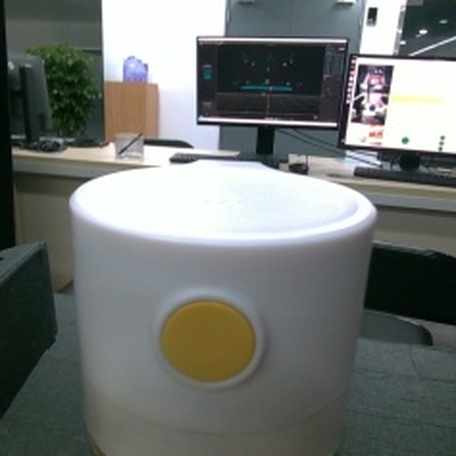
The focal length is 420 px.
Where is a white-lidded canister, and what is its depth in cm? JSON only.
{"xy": [224, 245], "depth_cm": 5.9}
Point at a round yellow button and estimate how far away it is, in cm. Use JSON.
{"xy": [208, 335], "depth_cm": 6.2}
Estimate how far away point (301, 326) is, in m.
0.064
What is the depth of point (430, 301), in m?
0.792
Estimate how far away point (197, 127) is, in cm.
455.1
